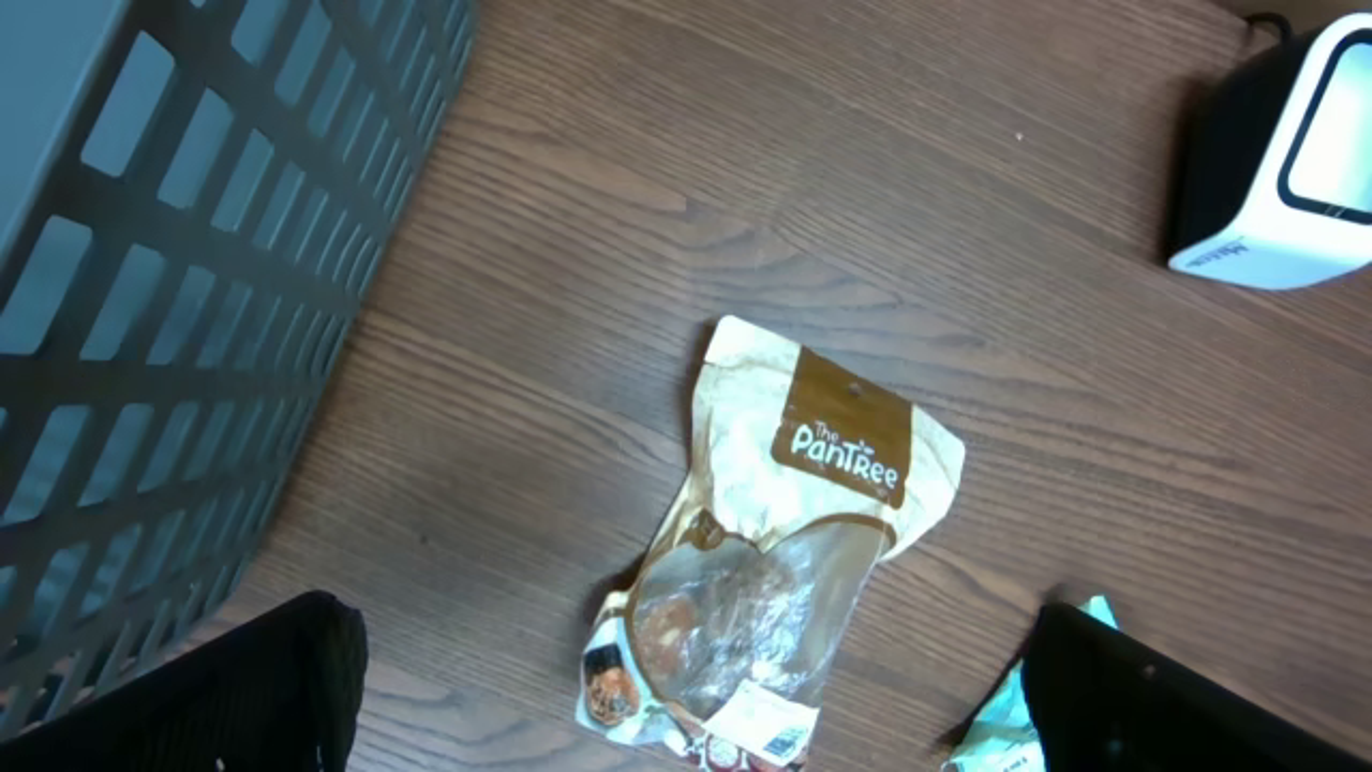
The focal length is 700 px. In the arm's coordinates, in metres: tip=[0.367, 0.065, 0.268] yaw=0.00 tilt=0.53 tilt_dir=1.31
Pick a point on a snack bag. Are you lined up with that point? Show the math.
Snack bag: pixel (826, 464)
Going straight down, the gripper lands at: (606, 479)
Gap right in the image ≈ 0.101 m
Gap up in the image ≈ 0.011 m
Image right, in the arm's axes = (cos(yaw), sin(yaw)) = (cos(0.00), sin(0.00)) = (1.000, 0.000)
Image up, in the arm's axes = (-sin(yaw), cos(yaw)) = (0.000, 1.000)
Move = gap right · image right + gap up · image up = 0.101 · (1.000, 0.000) + 0.011 · (0.000, 1.000) = (0.101, 0.011) m
Goal = tip + move = (0.367, 0.065) + (0.101, 0.011) = (0.468, 0.076) m
Length of the move = √(0.101² + 0.011²) = 0.102 m
Lined up (within 0.02 m)? 0.102 ≥ 0.02, so no
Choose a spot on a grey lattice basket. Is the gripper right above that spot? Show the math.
Grey lattice basket: pixel (221, 127)
Going straight down, the gripper lands at: (606, 479)
Gap right in the image ≈ -0.100 m
Gap up in the image ≈ 0.099 m
Image right, in the arm's axes = (cos(yaw), sin(yaw)) = (cos(0.00), sin(0.00)) = (1.000, 0.000)
Image up, in the arm's axes = (-sin(yaw), cos(yaw)) = (0.000, 1.000)
Move = gap right · image right + gap up · image up = -0.100 · (1.000, 0.000) + 0.099 · (0.000, 1.000) = (-0.100, 0.099) m
Goal = tip + move = (0.367, 0.065) + (-0.100, 0.099) = (0.267, 0.164) m
Length of the move = √((-0.100)² + 0.099²) = 0.141 m
Lined up (within 0.02 m)? 0.141 ≥ 0.02, so no
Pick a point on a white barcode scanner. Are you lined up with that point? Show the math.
White barcode scanner: pixel (1274, 204)
Going straight down, the gripper lands at: (606, 479)
Gap right in the image ≈ 0.334 m
Gap up in the image ≈ 0.143 m
Image right, in the arm's axes = (cos(yaw), sin(yaw)) = (cos(0.00), sin(0.00)) = (1.000, 0.000)
Image up, in the arm's axes = (-sin(yaw), cos(yaw)) = (0.000, 1.000)
Move = gap right · image right + gap up · image up = 0.334 · (1.000, 0.000) + 0.143 · (0.000, 1.000) = (0.334, 0.143) m
Goal = tip + move = (0.367, 0.065) + (0.334, 0.143) = (0.701, 0.208) m
Length of the move = √(0.334² + 0.143²) = 0.363 m
Lined up (within 0.02 m)? 0.363 ≥ 0.02, so no
